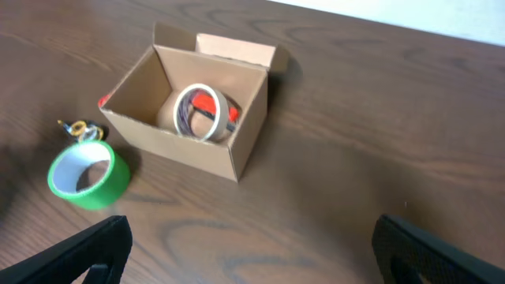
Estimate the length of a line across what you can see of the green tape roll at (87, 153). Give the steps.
Physical span ≈ 10.1 cm
Opposite edges: (63, 150), (113, 201)
Apparent span = √((113 - 63)² + (201 - 150)²) = 71 px
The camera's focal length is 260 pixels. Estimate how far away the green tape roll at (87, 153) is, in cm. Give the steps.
Depth = focal length × physical span / apparent span = 260 × 10.1 / 71 = 37.0 cm
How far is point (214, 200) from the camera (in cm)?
36.5
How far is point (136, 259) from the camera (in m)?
0.327
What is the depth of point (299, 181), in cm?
37.4
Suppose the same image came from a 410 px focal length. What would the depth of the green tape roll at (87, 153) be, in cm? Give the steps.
Depth = focal length × physical span / apparent span = 410 × 10.1 / 71 = 58.3 cm
